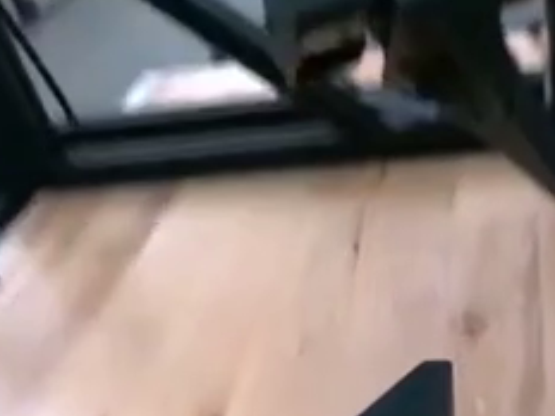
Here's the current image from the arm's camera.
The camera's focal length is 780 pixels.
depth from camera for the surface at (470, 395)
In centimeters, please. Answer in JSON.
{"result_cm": 30}
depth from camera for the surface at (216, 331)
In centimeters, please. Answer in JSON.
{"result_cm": 38}
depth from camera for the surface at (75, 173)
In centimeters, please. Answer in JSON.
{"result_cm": 54}
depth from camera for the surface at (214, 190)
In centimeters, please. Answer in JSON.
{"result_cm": 50}
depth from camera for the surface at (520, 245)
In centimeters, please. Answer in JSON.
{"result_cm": 37}
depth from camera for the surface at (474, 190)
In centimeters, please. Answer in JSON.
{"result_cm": 42}
